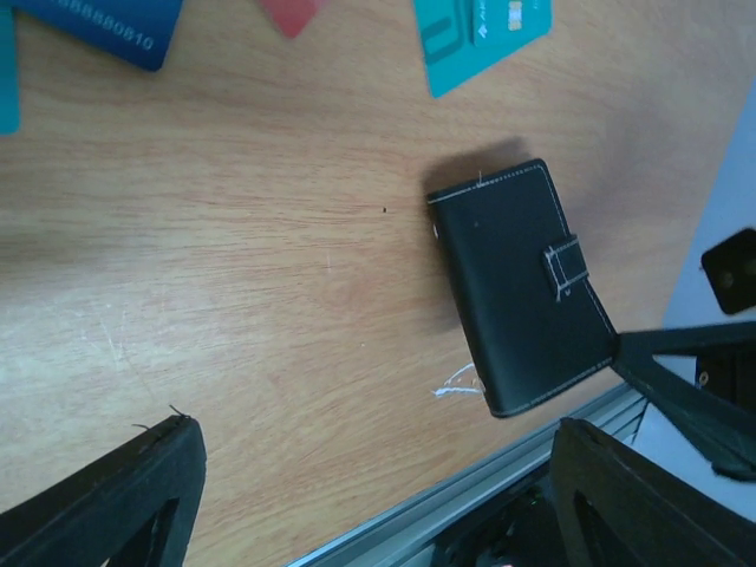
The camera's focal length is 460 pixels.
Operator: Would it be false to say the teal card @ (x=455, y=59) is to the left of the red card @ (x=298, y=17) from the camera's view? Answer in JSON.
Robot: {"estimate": "yes"}
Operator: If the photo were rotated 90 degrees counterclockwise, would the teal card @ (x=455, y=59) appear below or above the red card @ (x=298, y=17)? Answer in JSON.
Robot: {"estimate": "above"}
